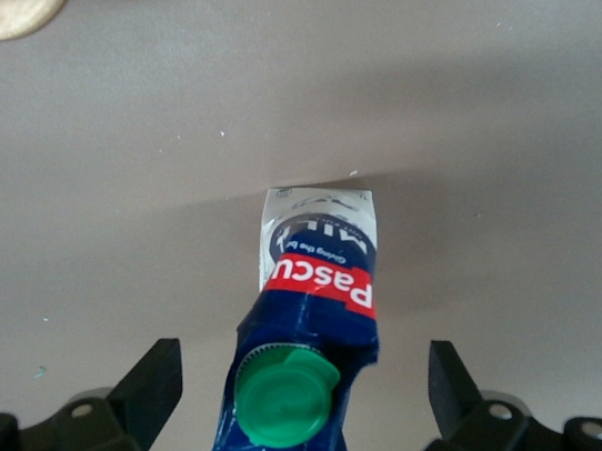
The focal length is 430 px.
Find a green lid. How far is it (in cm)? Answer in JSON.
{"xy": [286, 384], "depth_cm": 13.3}
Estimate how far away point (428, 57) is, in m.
0.286
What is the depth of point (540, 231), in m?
0.328
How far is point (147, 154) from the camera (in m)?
0.299
